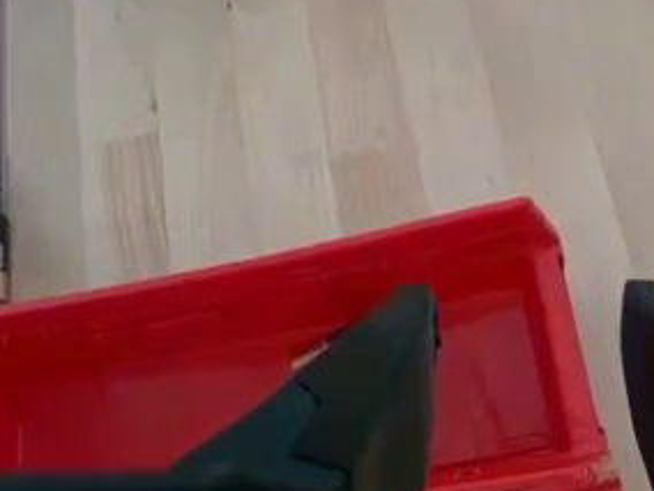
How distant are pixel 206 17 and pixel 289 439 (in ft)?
1.413

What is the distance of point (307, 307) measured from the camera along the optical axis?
352mm

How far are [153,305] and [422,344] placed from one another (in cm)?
24.6

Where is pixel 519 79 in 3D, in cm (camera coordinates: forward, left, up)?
(40.1, -10.7, 9.2)

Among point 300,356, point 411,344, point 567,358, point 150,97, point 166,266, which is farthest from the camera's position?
point 150,97

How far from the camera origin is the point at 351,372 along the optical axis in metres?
0.077

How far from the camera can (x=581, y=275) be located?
36.5cm

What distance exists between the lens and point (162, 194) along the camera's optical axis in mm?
435

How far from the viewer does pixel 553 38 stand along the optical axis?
1.324 ft

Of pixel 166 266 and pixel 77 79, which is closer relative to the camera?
pixel 166 266

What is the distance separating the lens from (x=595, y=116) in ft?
1.263

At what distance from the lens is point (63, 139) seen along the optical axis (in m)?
0.461

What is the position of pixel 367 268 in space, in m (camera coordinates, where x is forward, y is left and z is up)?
(0.317, -0.018, -0.009)

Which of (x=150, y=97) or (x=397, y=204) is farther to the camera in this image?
(x=150, y=97)

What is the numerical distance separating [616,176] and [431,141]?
0.101 m

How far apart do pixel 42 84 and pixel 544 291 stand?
1.074ft

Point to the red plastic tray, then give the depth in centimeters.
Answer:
[185,372], 39.9 centimeters

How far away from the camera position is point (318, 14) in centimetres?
44.3
